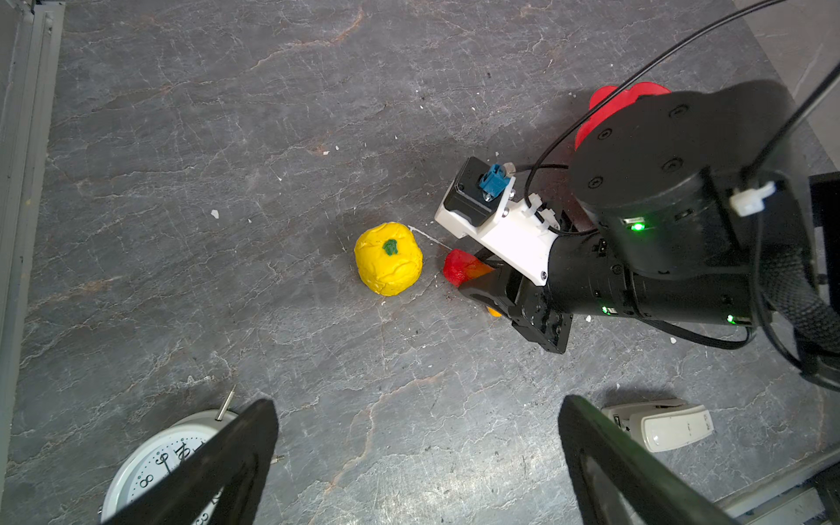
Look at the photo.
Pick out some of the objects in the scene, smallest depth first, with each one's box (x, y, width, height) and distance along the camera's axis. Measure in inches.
white plastic device: [729, 181, 47, 36]; 4.6 in
white round clock: [101, 403, 135, 122]; 8.3 in
white plastic device: [435, 176, 124, 110]; 8.8 in
yellow pumpkin: [354, 222, 69, 74]; 10.2 in
white plastic device: [602, 399, 112, 53]; 11.1 in

